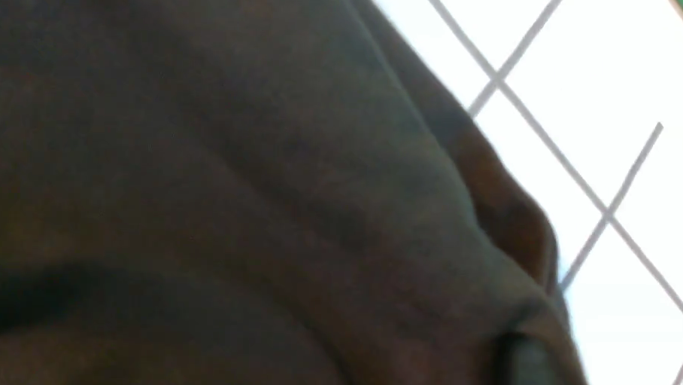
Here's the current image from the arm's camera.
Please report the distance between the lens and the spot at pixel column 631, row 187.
Roughly 16.8 cm
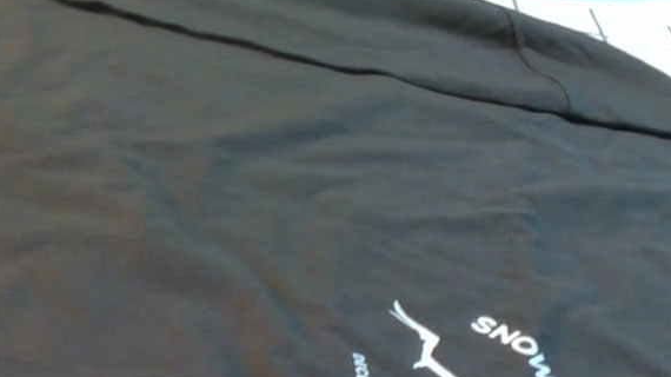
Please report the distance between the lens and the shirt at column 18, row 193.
Roughly 36.9 cm
